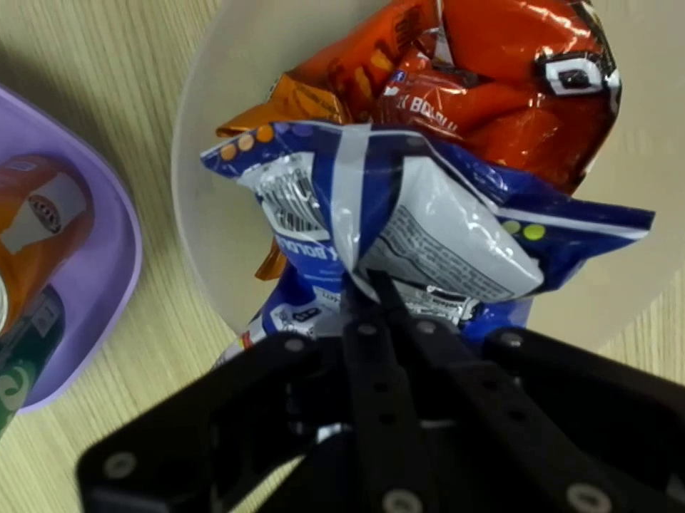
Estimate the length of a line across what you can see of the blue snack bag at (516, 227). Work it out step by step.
True size ≈ 10.1 cm
Opposite edges: (275, 234), (650, 224)
Apparent size = √((650 - 275)² + (234 - 224)²) = 375 px
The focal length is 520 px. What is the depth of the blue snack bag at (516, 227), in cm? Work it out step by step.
Depth = focal length · true size / apparent size = 520 · 10.1 / 375 = 14.0 cm
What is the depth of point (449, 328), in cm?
12.3
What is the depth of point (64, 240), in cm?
23.5
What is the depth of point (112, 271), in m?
0.29
